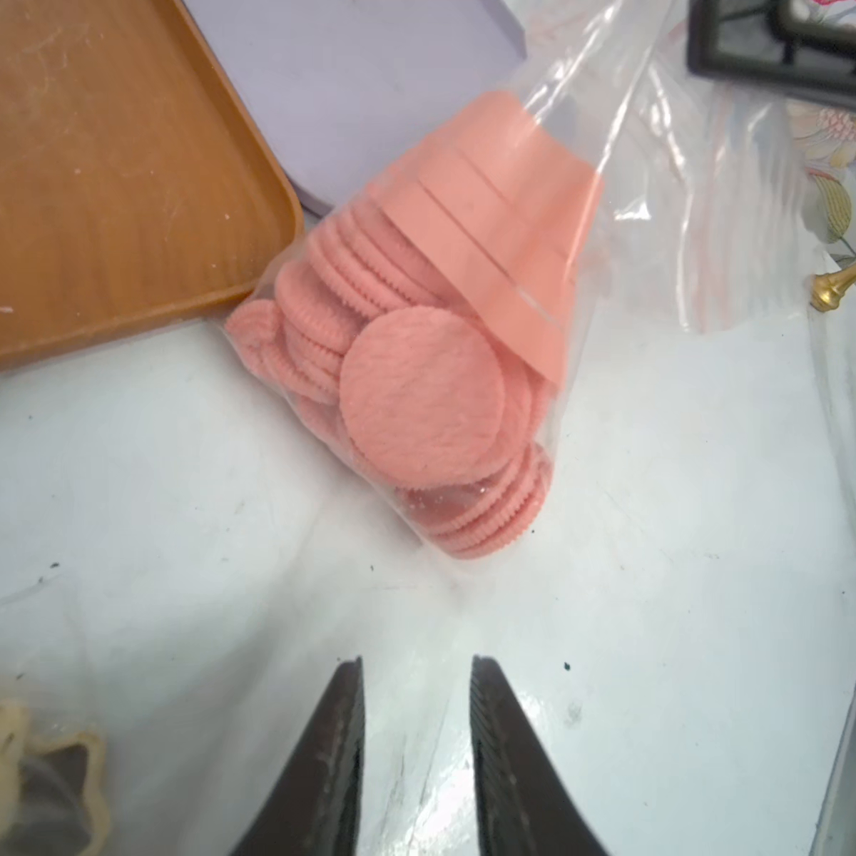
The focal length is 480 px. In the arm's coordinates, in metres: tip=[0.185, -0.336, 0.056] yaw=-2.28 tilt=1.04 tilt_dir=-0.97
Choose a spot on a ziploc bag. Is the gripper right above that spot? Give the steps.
Ziploc bag: pixel (411, 325)
Going straight down, the gripper lands at: (355, 693)
Gap right in the image ≈ -0.010 m (measured parallel to the ground, though from here the point appears right of the landing spot)
Gap up in the image ≈ 0.070 m
Image right, in the arm's axes = (cos(yaw), sin(yaw)) = (cos(-2.28), sin(-2.28)) = (-0.651, -0.759)
Image up, in the arm's axes = (-sin(yaw), cos(yaw)) = (0.759, -0.651)
Move = gap right * image right + gap up * image up = -0.010 * (-0.651, -0.759) + 0.070 * (0.759, -0.651) = (0.060, -0.038) m
Target = tip + move = (0.185, -0.336) + (0.060, -0.038) = (0.245, -0.374) m
Length of the move = sqrt(0.060^2 + (-0.038)^2) = 0.071 m
Lined up (within 0.02 m)? 0.071 >= 0.02, so no
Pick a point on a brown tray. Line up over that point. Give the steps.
Brown tray: pixel (16, 185)
Going straight down, the gripper lands at: (355, 693)
Gap right in the image ≈ -0.119 m
Gap up in the image ≈ 0.127 m
Image right, in the arm's axes = (cos(yaw), sin(yaw)) = (cos(-2.28), sin(-2.28)) = (-0.651, -0.759)
Image up, in the arm's axes = (-sin(yaw), cos(yaw)) = (0.759, -0.651)
Move = gap right * image right + gap up * image up = -0.119 * (-0.651, -0.759) + 0.127 * (0.759, -0.651) = (0.174, 0.008) m
Target = tip + move = (0.185, -0.336) + (0.174, 0.008) = (0.359, -0.328) m
Length of the move = sqrt(0.174^2 + 0.008^2) = 0.174 m
Lined up to begin with (within 0.02 m)? 0.174 >= 0.02, so no
